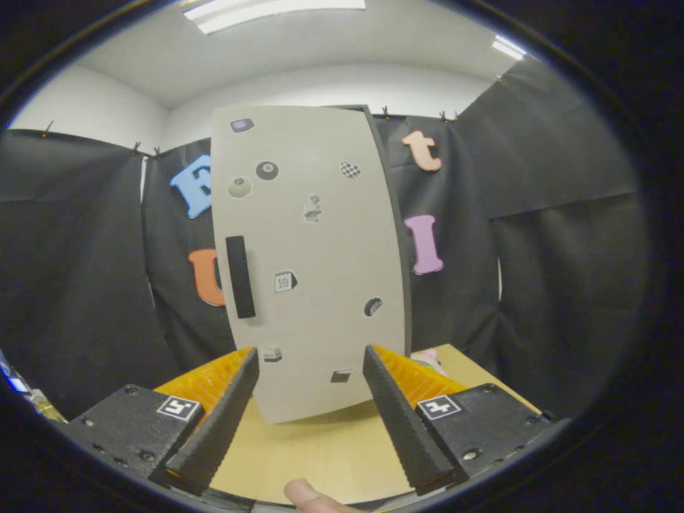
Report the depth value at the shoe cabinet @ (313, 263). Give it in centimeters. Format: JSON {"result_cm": 38.9}
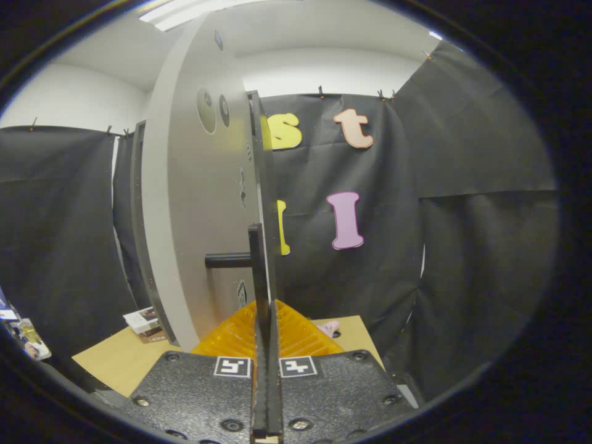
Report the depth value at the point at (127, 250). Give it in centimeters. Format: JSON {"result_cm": 95.5}
